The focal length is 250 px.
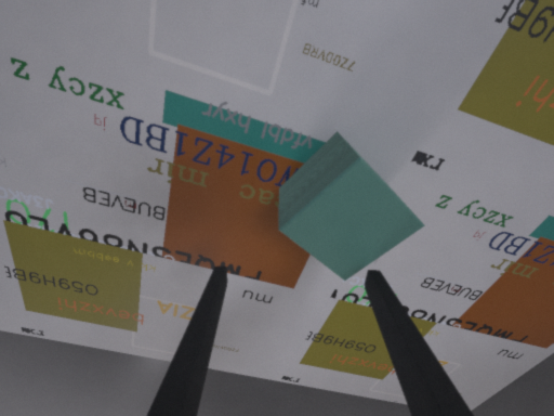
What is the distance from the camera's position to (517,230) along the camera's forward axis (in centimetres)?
16.1

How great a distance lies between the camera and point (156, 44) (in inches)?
4.51

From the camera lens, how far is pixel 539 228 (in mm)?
160

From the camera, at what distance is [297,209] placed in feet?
0.36

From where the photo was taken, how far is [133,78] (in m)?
0.12

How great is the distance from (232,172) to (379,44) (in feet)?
0.31

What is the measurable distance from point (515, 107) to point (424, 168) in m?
0.05

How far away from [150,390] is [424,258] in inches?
11.45

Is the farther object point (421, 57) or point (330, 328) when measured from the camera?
point (330, 328)

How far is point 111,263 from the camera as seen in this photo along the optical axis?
0.18m

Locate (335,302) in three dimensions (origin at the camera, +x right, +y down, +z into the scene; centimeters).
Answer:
(4.5, 7.2, 19.5)

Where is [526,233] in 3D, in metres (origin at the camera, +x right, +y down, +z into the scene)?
(0.159, 0.016, 0.162)

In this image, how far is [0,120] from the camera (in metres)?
0.13

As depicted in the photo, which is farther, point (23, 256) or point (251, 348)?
point (251, 348)

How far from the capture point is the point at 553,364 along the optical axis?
0.764 ft

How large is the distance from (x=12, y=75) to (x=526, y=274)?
0.33 metres

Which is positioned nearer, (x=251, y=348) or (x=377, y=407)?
(x=251, y=348)
